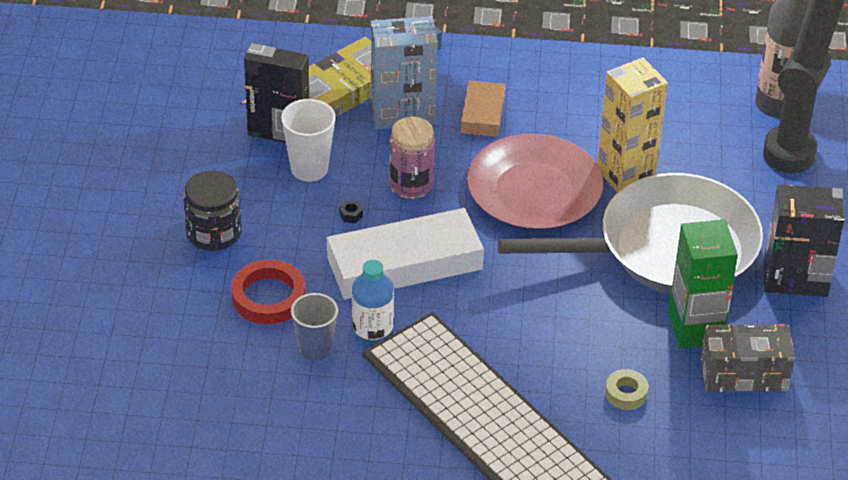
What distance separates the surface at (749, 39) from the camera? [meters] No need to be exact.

5.2

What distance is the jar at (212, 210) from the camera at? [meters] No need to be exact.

3.4

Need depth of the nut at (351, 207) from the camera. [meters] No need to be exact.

3.5

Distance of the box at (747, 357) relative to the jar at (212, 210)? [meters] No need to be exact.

0.8

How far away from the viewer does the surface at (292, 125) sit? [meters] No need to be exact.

3.5

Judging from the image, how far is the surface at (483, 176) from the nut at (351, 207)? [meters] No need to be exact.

0.2

